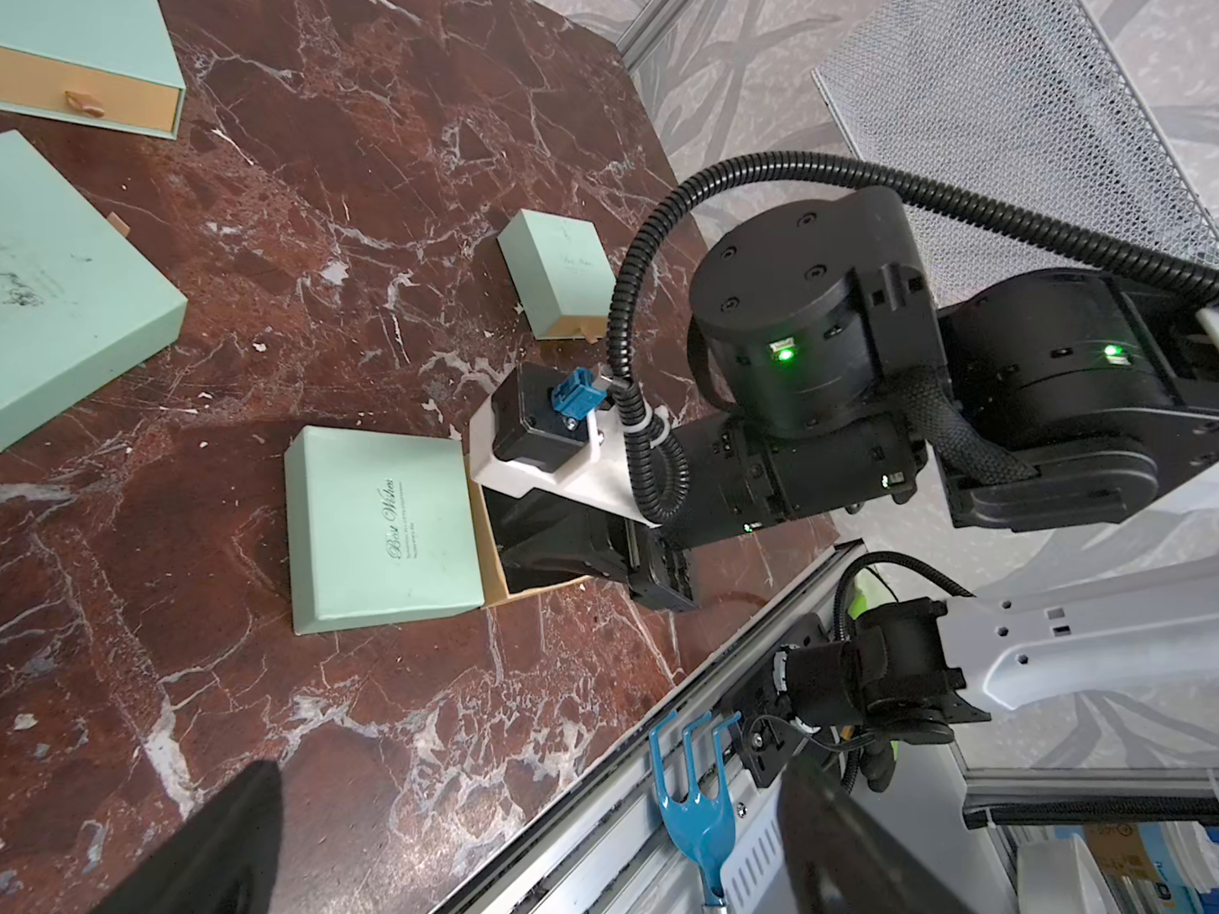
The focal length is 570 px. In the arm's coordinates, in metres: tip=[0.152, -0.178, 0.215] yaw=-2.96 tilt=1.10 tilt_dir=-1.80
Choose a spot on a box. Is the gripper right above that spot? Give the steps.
Box: at (59, 47)
Going straight down, the gripper lands at: (226, 793)
Offset right in the picture ≈ -0.149 m
Offset up in the picture ≈ 0.291 m
Picture right, in the arm's axes = (cos(yaw), sin(yaw)) = (cos(-2.96), sin(-2.96)) = (-0.984, -0.181)
Picture up, in the arm's axes = (-sin(yaw), cos(yaw)) = (0.181, -0.984)
Move = offset right * picture right + offset up * picture up = -0.149 * (-0.984, -0.181) + 0.291 * (0.181, -0.984) = (0.199, -0.259) m
Target = tip + move = (0.152, -0.178) + (0.199, -0.259) = (0.351, -0.437) m
Distance to move = sqrt(0.199^2 + (-0.259)^2) = 0.327 m
Lined up (within 0.02 m)? 0.327 >= 0.02, so no
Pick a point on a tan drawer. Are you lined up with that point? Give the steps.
Tan drawer: at (3, 75)
Going straight down, the gripper lands at: (226, 793)
Offset right in the picture ≈ -0.165 m
Offset up in the picture ≈ 0.275 m
Picture right, in the arm's axes = (cos(yaw), sin(yaw)) = (cos(-2.96), sin(-2.96)) = (-0.984, -0.181)
Picture up, in the arm's axes = (-sin(yaw), cos(yaw)) = (0.181, -0.984)
Move = offset right * picture right + offset up * picture up = -0.165 * (-0.984, -0.181) + 0.275 * (0.181, -0.984) = (0.212, -0.241) m
Target = tip + move = (0.152, -0.178) + (0.212, -0.241) = (0.364, -0.419) m
Distance to move = sqrt(0.212^2 + (-0.241)^2) = 0.321 m
Lined up (within 0.02 m)? 0.321 >= 0.02, so no
